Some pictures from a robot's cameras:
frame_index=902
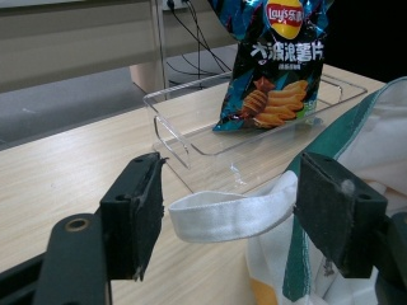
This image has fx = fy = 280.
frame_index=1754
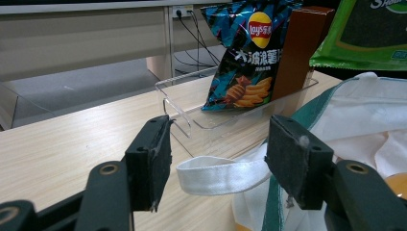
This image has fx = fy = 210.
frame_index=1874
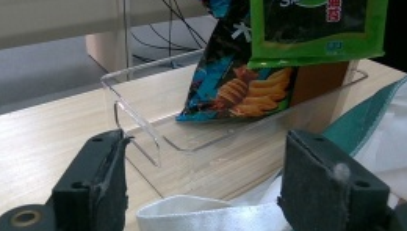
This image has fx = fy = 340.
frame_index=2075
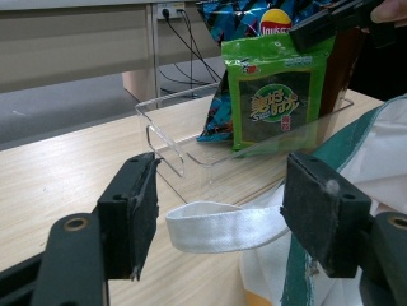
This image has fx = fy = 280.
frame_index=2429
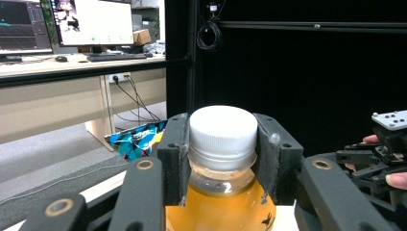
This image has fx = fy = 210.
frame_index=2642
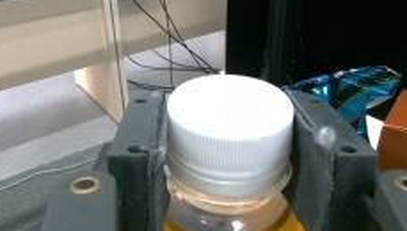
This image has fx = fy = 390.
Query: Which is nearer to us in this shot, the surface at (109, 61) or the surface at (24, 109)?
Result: The surface at (109, 61)
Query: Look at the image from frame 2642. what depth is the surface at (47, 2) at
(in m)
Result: 1.30 metres
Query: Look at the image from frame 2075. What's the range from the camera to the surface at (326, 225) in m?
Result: 0.08 metres
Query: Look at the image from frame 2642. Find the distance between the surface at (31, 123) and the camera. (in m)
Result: 1.73 metres
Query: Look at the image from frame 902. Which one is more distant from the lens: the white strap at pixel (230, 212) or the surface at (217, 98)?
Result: The surface at (217, 98)
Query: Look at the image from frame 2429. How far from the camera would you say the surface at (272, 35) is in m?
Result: 1.14 metres
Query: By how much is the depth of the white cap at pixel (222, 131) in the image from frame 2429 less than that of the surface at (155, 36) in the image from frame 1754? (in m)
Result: 1.44 metres
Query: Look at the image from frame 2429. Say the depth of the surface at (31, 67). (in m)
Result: 1.21 metres
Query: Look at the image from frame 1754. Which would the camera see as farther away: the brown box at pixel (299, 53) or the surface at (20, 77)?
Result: The surface at (20, 77)
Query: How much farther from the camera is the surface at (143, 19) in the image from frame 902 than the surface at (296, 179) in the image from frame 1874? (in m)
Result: 1.38 metres
